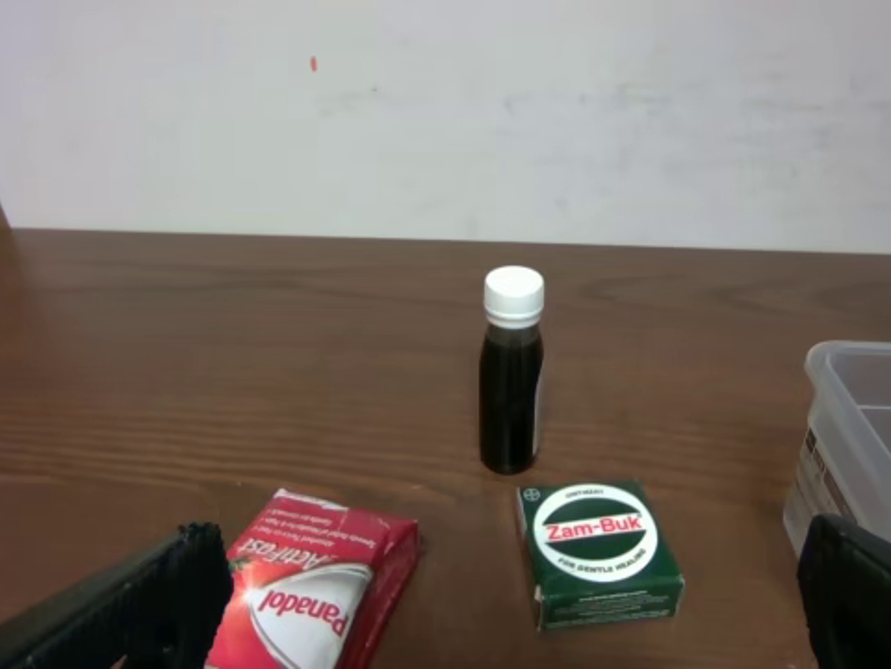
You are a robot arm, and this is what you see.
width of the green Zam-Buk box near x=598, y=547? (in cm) 6.4 centimetres
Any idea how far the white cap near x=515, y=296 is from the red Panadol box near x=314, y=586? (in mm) 151 millimetres
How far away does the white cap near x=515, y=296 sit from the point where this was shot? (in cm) 28.7 centimetres
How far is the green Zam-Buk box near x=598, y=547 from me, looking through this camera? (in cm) 26.9 centimetres
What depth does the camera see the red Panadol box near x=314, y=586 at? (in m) 0.238 metres
